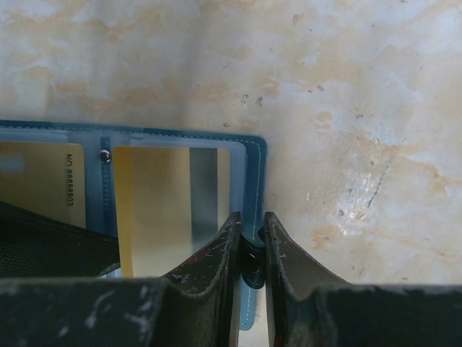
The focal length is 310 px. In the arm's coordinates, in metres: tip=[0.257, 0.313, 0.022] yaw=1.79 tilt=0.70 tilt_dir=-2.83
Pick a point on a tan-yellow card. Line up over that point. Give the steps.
Tan-yellow card: pixel (27, 173)
Spot straight below the gripper: (255, 214)
Offset right in the image: about -0.098 m
Offset up in the image: about 0.022 m
Image right, in the arm's axes = (cos(yaw), sin(yaw)) = (cos(1.79), sin(1.79)) = (-0.217, 0.976)
Image up, in the arm's axes = (-sin(yaw), cos(yaw)) = (-0.976, -0.217)
Move = offset right * image right + offset up * image up = -0.098 * (-0.217, 0.976) + 0.022 * (-0.976, -0.217) = (0.000, -0.100) m
Target = tip + move = (0.257, 0.313) + (0.000, -0.100) = (0.257, 0.213) m
Length of the move = sqrt(0.000^2 + (-0.100)^2) = 0.100 m
Lined up already (within 0.02 m)? 0.100 >= 0.02, so no
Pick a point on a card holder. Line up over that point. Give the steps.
Card holder: pixel (102, 139)
Spot straight below the gripper: (255, 214)
Offset right in the image: about -0.074 m
Offset up in the image: about 0.036 m
Image right, in the arm's axes = (cos(yaw), sin(yaw)) = (cos(1.79), sin(1.79)) = (-0.217, 0.976)
Image up, in the arm's axes = (-sin(yaw), cos(yaw)) = (-0.976, -0.217)
Move = offset right * image right + offset up * image up = -0.074 * (-0.217, 0.976) + 0.036 * (-0.976, -0.217) = (-0.019, -0.080) m
Target = tip + move = (0.257, 0.313) + (-0.019, -0.080) = (0.238, 0.233) m
Length of the move = sqrt((-0.019)^2 + (-0.080)^2) = 0.082 m
Lined up already (within 0.02 m)? 0.082 >= 0.02, so no
